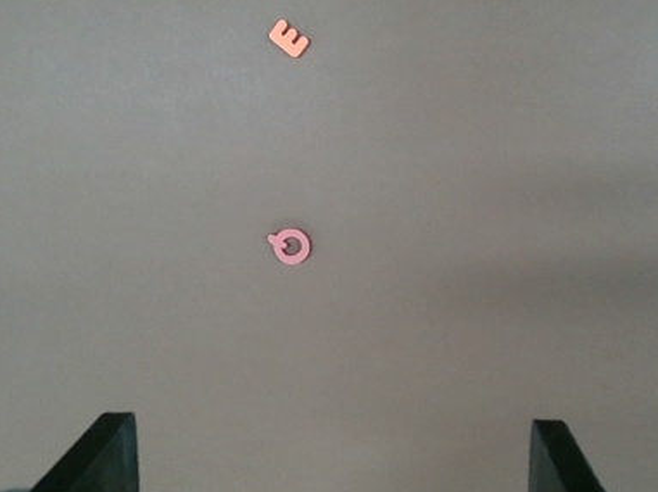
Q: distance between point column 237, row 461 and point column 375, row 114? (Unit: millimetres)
Around 354 mm, point to point.
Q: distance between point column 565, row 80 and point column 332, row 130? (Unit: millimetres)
Around 210 mm, point to point.
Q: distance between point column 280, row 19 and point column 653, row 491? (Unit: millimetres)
Around 557 mm, point to point.
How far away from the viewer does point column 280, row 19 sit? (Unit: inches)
Maybe 22.8 in.
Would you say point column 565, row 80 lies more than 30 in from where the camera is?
no
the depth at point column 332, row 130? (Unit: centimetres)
59.2 cm, roughly.
